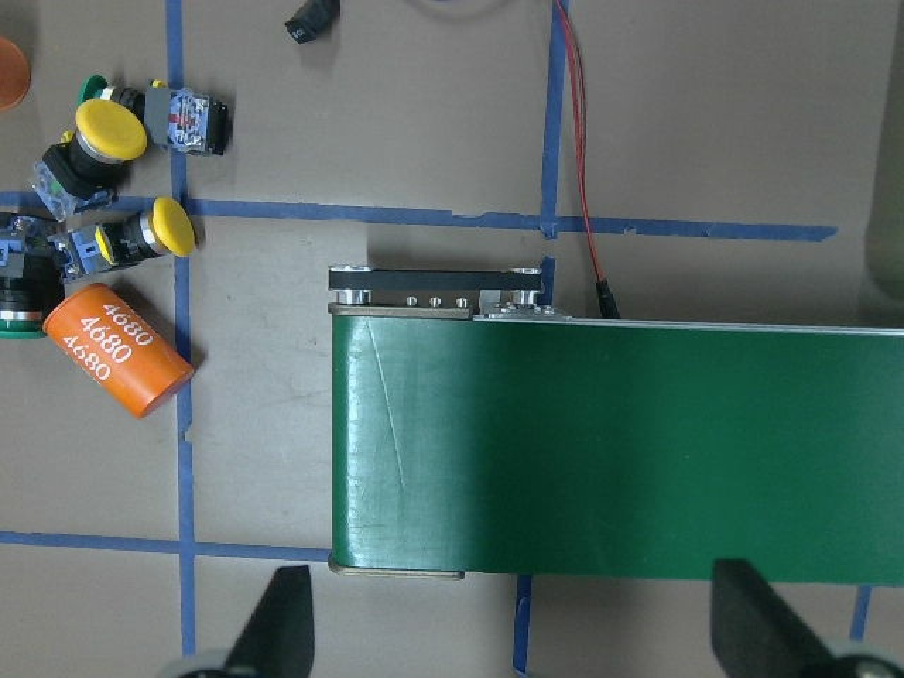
(1) Relative to the gripper's fingertips, what are the x, y and z of the orange cylinder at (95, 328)? Camera axes x right, y down, z forward; units metres.
Solution: (-0.231, -0.066, 0.237)
(2) Assuming camera axes x right, y down, z forward, what's the position vector of the yellow button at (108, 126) with respect to the gripper fingertips, in metres?
Solution: (-0.209, -0.179, 0.208)
